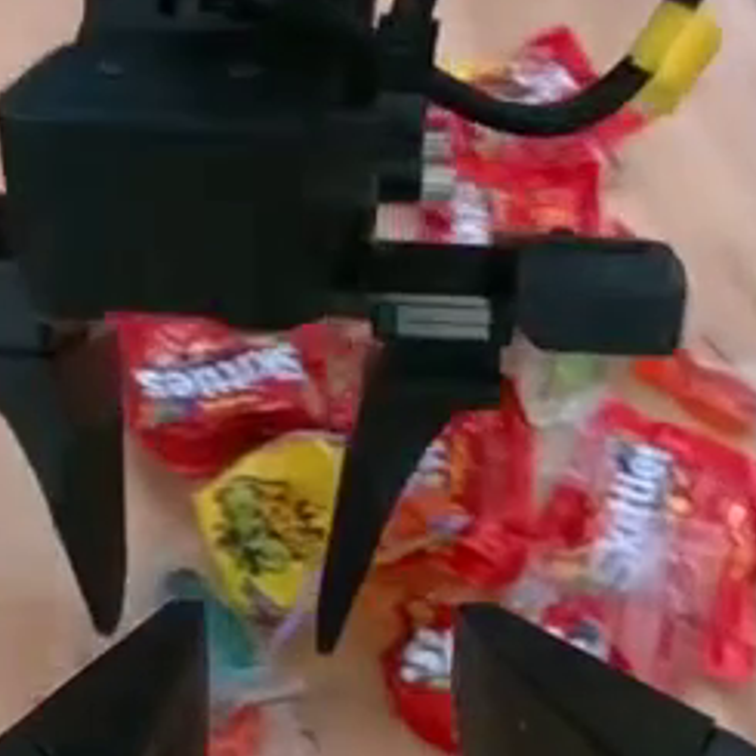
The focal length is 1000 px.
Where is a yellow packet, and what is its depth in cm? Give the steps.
Position in the image: (270, 495)
Edges: (247, 615), (274, 441)
Apparent size = √((274 − 247)² + (615 − 441)²) = 176 px
True size ≈ 5.1 cm
Distance from the camera = focal length × true size ÷ apparent size = 1000 × 5.1 ÷ 176 = 29.0 cm
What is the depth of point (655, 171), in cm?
42.6
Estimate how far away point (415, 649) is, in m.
0.26
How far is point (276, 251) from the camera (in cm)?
14.8
